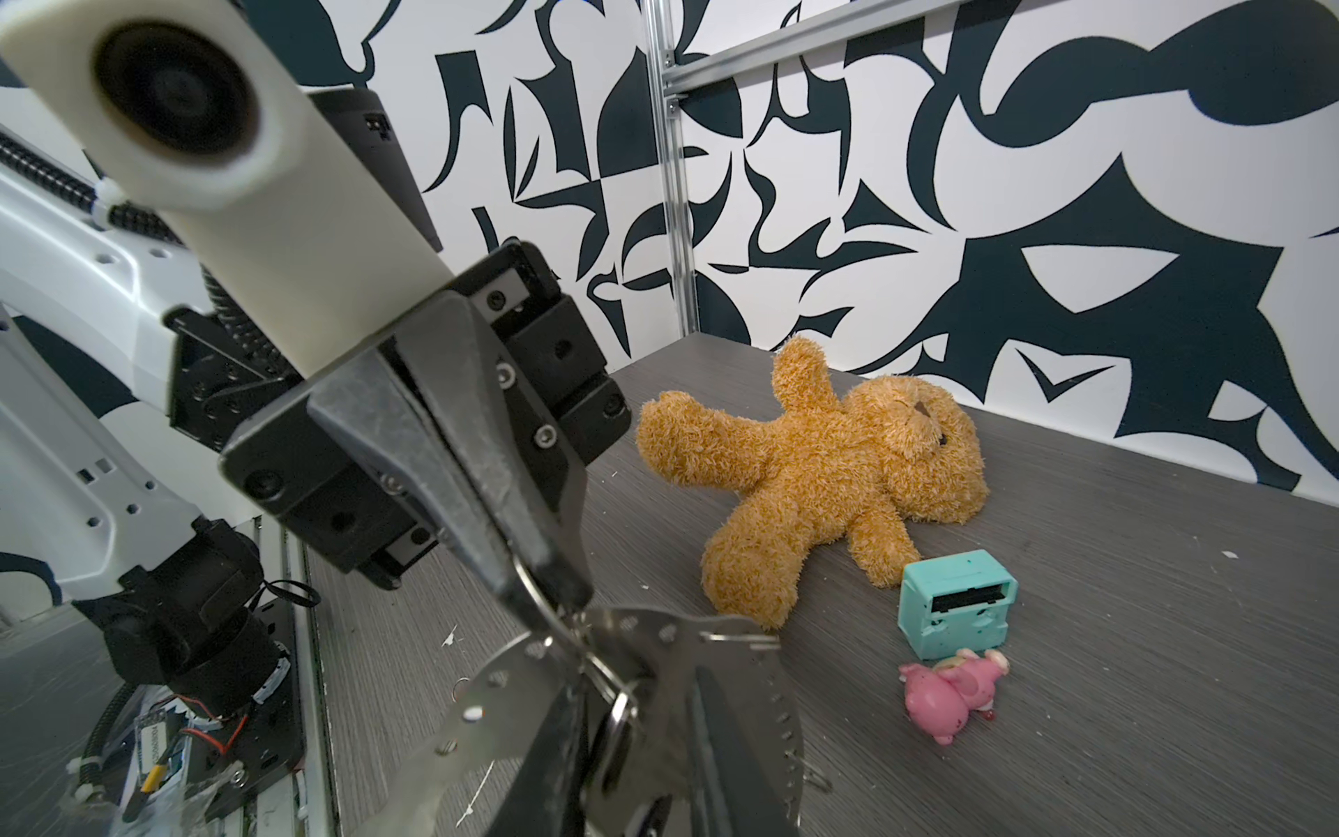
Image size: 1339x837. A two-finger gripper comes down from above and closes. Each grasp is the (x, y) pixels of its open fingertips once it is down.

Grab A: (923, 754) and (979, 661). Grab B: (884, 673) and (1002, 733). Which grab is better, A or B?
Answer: B

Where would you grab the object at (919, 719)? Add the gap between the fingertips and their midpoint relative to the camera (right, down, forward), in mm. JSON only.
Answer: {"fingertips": [[886, 723], [1012, 679]], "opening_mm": 89, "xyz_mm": [197, 165, 297]}

